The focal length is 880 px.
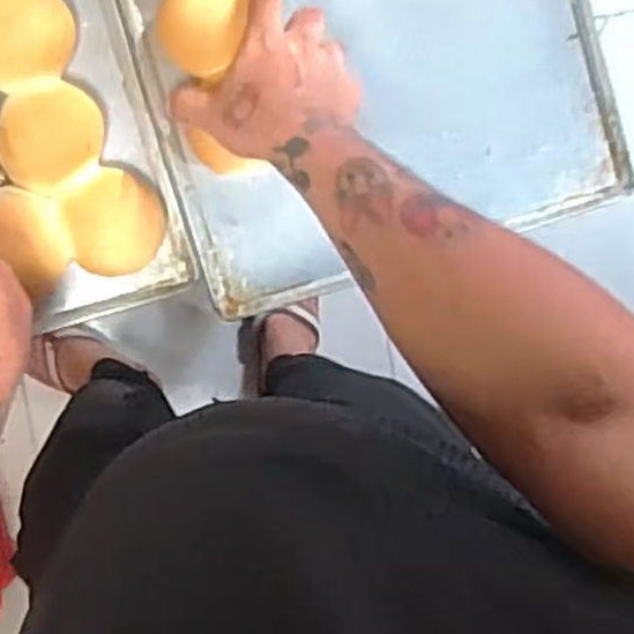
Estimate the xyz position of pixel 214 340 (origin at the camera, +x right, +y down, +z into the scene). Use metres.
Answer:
(-0.169, 0.036, 1.406)

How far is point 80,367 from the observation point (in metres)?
1.336

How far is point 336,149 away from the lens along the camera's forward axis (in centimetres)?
51.2

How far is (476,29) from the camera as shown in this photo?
0.696 meters

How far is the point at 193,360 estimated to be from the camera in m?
1.410

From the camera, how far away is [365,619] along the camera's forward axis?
0.293 metres

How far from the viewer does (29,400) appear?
135.6 cm

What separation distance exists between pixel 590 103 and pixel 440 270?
0.327m

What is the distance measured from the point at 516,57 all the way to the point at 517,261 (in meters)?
0.321

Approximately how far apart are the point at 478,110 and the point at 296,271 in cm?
18.3

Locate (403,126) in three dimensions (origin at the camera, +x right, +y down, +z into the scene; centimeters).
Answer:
(6.1, -14.6, 70.1)

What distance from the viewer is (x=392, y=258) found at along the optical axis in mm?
474

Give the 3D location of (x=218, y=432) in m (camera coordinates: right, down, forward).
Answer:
(-0.051, 0.058, 0.443)

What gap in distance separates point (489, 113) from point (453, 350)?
31.6 centimetres

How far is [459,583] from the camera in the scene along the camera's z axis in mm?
318

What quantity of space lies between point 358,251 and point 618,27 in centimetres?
125.5

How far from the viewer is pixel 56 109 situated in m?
0.617

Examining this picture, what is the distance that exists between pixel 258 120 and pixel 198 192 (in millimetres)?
139
